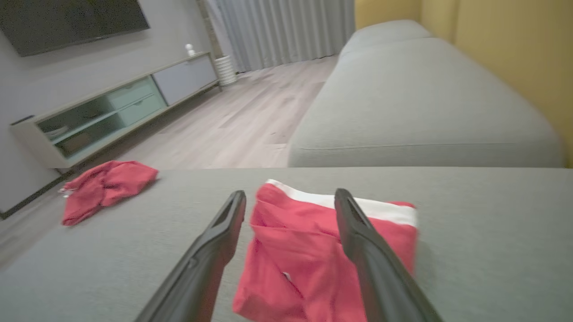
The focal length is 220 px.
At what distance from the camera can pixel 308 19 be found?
3073 millimetres

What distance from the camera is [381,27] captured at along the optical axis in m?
1.769

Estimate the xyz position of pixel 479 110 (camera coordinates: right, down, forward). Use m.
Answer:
(0.403, -0.143, 0.449)

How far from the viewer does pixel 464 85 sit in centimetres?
55.1

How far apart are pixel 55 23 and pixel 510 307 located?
271.6 cm

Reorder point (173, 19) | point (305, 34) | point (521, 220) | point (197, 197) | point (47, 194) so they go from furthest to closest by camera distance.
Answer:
1. point (305, 34)
2. point (173, 19)
3. point (47, 194)
4. point (197, 197)
5. point (521, 220)

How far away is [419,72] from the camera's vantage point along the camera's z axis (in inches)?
27.17

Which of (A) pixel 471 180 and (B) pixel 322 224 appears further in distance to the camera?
(A) pixel 471 180

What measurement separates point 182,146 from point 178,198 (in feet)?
4.847

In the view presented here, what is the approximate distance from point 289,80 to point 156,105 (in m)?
1.431

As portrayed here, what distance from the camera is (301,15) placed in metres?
3.067

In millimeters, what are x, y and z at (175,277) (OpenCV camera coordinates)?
(-33, 29, 64)

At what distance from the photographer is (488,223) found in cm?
22.2

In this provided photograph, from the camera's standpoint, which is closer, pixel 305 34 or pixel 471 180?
pixel 471 180

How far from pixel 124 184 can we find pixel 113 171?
0.038 meters

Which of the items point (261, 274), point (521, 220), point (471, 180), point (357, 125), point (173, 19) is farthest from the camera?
point (173, 19)

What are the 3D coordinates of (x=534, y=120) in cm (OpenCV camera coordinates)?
(48.4, -11.4, 40.6)

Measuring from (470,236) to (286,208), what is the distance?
0.186 meters

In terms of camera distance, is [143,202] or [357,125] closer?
[143,202]

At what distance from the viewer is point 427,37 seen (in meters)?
1.097

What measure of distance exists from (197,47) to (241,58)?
0.998 metres

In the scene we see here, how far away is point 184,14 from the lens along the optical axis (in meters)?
2.713

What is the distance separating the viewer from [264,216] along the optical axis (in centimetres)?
20.4
